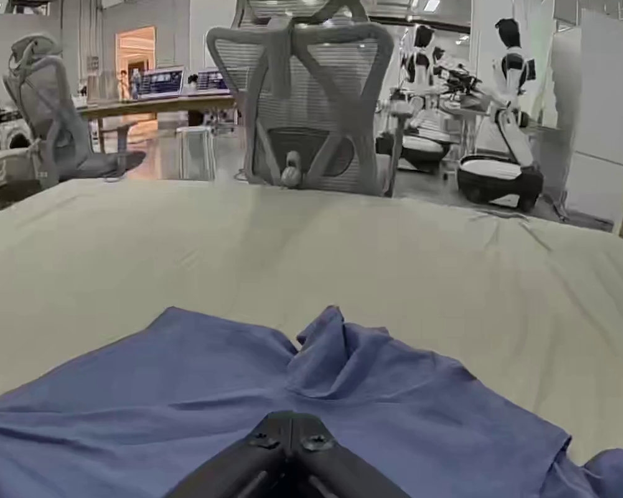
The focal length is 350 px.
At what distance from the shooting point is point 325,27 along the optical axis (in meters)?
0.74

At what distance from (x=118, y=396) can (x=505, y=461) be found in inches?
14.60

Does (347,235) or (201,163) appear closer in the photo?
(347,235)

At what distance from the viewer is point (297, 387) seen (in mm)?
344

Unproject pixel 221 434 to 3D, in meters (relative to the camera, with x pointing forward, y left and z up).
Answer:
(0.288, 0.081, -0.170)

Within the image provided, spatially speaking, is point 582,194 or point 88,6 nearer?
point 582,194

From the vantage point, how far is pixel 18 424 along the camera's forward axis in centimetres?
24.2

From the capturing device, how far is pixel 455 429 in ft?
0.90

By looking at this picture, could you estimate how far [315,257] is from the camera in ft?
2.09

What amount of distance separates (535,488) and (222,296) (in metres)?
0.46

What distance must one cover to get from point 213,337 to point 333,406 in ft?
0.55

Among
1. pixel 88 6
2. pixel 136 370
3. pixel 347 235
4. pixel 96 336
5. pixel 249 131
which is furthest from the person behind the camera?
pixel 88 6

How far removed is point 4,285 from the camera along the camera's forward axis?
0.48m

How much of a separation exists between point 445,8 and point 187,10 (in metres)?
5.19

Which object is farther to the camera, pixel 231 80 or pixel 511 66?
pixel 511 66

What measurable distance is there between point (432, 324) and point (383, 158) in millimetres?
823

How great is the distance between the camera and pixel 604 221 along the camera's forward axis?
238.5 centimetres

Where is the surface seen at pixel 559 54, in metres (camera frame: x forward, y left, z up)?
(2.502, -2.367, 1.856)

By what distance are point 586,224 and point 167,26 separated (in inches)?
293.54

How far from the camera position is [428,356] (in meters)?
0.37

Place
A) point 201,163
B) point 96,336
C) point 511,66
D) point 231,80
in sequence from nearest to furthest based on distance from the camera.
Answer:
point 96,336 < point 231,80 < point 511,66 < point 201,163

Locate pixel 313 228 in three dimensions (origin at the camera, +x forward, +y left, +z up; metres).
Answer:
(0.762, -0.004, 0.044)

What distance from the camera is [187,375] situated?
34.6 cm
